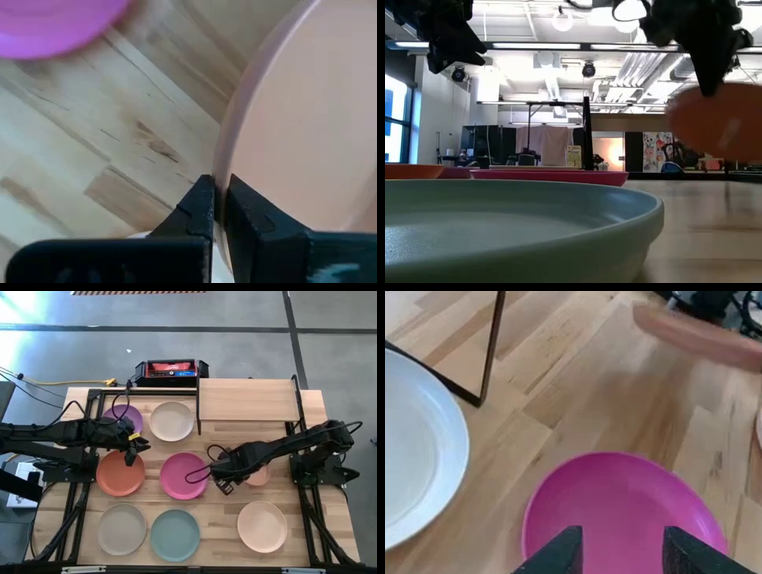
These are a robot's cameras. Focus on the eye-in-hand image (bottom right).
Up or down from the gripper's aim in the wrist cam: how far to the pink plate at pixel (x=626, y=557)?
Down 131 mm.
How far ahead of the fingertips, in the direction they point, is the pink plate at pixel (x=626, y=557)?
Roughly 202 mm.
